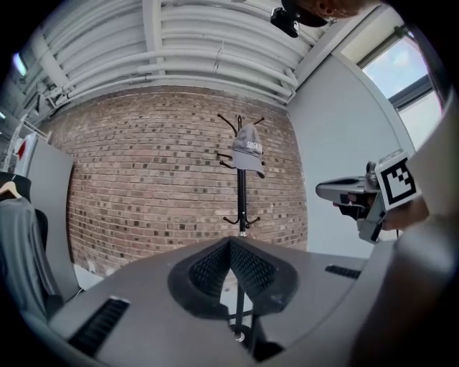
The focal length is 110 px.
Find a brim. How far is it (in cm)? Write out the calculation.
Position in the image: (242, 160)
Endpoints: (232, 157), (262, 168)
Apparent size = √((262 - 232)² + (168 - 157)²) = 32 px
True size ≈ 12.4 cm
Distance from the camera = focal length × true size / apparent size = 110 × 12.4 / 32 = 42.6 cm
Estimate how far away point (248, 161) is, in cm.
39.4
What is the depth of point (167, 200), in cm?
78.6
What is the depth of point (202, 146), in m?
0.948
